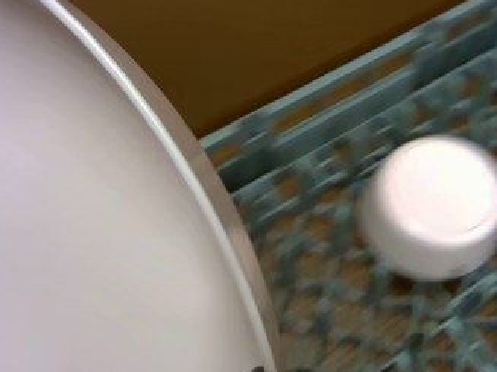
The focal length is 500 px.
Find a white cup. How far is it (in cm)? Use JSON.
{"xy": [435, 205], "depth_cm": 37.7}
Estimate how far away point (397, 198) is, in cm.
38.2
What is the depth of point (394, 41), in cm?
43.7
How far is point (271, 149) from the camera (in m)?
0.455
